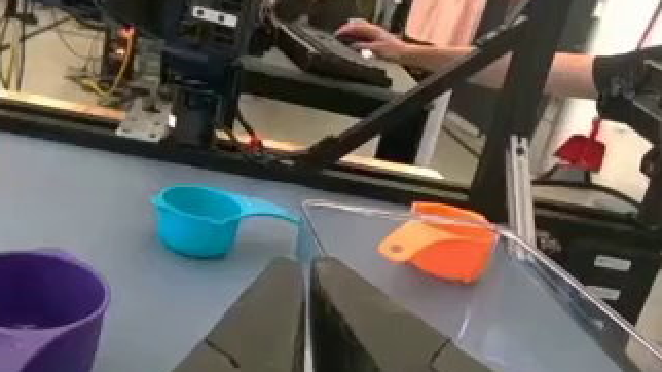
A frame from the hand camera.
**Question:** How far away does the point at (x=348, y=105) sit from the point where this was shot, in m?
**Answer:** 1.170 m.

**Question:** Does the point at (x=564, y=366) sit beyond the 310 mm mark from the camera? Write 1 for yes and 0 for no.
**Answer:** 1

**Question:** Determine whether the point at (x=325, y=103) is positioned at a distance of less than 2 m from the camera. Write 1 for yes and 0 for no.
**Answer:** 1

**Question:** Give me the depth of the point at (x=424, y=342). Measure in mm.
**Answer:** 77 mm.

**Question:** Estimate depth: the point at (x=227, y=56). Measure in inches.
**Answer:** 22.7 in.

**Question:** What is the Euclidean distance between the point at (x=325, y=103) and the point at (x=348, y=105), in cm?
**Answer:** 3.9 cm.

